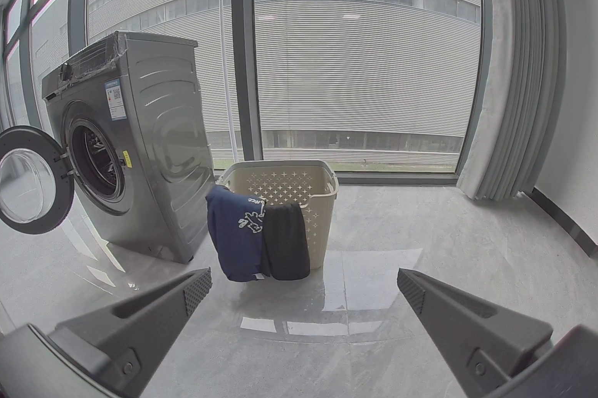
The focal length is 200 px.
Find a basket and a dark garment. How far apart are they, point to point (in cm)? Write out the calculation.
Basket: pixel (281, 182), depth ~ 79.5 cm
Dark garment: pixel (284, 233), depth ~ 55.9 cm
Offset across the image ~ 13.6 cm
Depth offset = 79.5 - 55.9 = 23.6 cm
Distance = sqrt(offset across the image**2 + depth offset**2) = sqrt(13.6**2 + 23.6**2) = 27.2 cm
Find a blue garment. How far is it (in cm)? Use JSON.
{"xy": [235, 217], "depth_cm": 52.0}
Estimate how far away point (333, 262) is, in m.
0.74
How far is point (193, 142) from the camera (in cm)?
74.4
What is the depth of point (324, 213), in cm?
58.2
